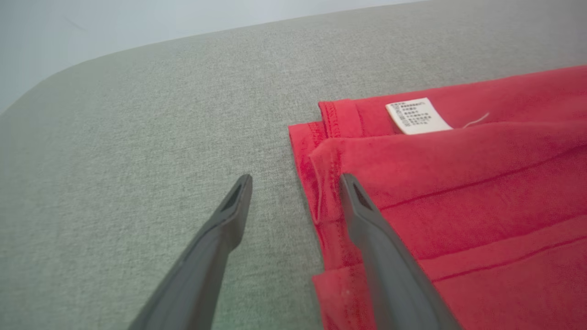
Please estimate how far the spot at pixel (452, 94) lies from the garment at (459, 183). (in cm) Roughly is fine.
=> 7
Please estimate how far the spot at pixel (476, 12) lies from the spot at pixel (323, 118). (in cm) Roughly is fine.
=> 29
Please estimate how far the spot at pixel (277, 13) lies from the spot at pixel (166, 248). (in cm) Roughly is fine.
=> 50
Please estimate how far the spot at pixel (115, 238) lies from the spot at pixel (366, 245). (in cm) Roughly is fine.
=> 13
